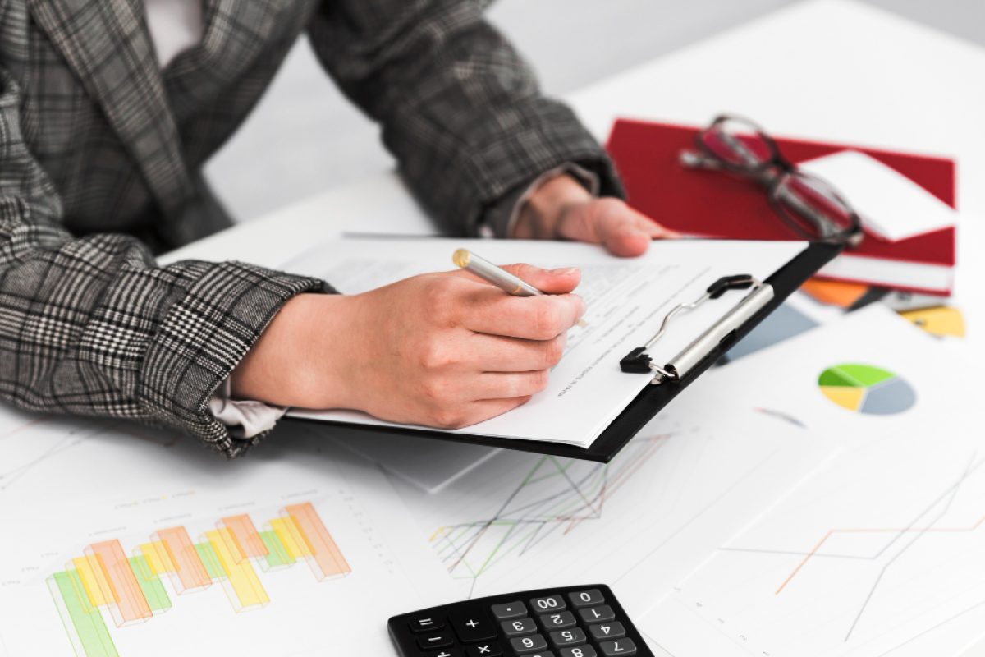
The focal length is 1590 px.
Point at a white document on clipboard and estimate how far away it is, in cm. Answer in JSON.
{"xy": [590, 344], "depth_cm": 78.4}
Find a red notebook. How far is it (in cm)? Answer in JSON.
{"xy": [758, 217], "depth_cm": 99.2}
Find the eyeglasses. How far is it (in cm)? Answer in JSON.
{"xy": [776, 179], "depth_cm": 100.3}
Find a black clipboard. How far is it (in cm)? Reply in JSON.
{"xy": [650, 392], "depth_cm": 74.9}
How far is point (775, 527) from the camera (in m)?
0.770
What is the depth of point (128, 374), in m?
0.801
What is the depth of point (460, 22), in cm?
103.8
